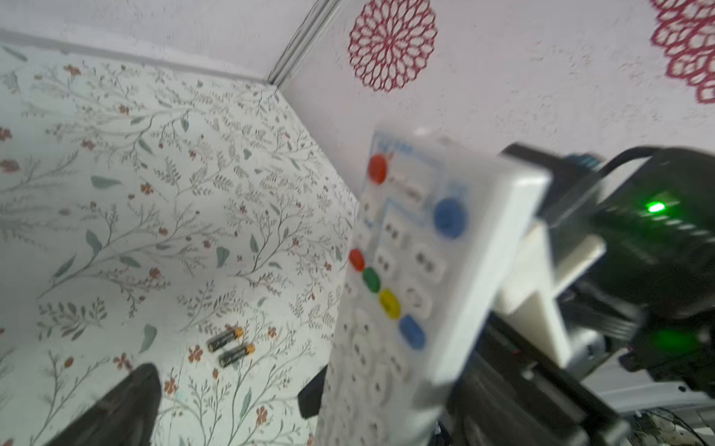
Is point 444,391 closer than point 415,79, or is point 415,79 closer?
point 444,391

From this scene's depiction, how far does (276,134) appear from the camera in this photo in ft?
2.125

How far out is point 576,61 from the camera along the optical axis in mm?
606

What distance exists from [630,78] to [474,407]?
28.36 inches

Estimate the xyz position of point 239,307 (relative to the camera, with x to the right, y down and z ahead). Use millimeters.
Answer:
(-151, 100, 362)

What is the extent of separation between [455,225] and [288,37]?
822 millimetres

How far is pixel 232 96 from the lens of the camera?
0.594 metres

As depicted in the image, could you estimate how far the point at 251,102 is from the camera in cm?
64.0

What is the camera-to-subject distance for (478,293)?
7.6 centimetres

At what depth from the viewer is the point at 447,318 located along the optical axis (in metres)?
0.078

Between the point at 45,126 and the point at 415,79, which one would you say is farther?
the point at 415,79

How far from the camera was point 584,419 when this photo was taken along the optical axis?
0.431 ft

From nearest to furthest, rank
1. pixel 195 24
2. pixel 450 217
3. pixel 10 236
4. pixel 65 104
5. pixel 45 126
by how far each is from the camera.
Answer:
pixel 450 217, pixel 10 236, pixel 45 126, pixel 65 104, pixel 195 24

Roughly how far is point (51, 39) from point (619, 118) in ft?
3.045

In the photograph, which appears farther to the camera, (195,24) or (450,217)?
(195,24)

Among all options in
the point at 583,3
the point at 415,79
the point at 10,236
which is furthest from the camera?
the point at 415,79

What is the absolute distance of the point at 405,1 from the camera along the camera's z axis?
672mm

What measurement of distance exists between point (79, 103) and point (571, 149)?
82.7 centimetres

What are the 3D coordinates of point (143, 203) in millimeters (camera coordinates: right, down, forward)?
(-263, -22, 328)

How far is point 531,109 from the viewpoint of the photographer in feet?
2.134

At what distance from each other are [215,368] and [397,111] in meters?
0.641

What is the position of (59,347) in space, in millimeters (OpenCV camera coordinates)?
(-246, 98, 213)

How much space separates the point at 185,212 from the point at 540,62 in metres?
0.686
